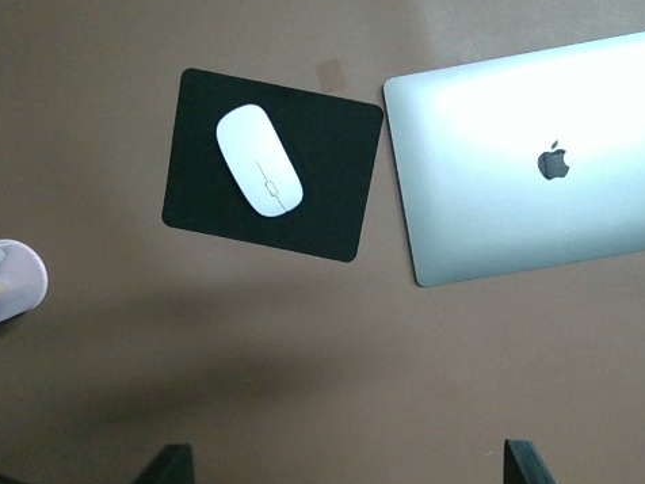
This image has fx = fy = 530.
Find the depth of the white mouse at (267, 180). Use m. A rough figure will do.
about 0.52 m
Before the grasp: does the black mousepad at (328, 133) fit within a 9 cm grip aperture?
no
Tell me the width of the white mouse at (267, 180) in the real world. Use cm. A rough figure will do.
about 6 cm
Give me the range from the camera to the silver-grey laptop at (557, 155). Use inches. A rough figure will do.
about 20 in
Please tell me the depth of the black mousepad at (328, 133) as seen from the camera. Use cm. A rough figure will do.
about 53 cm
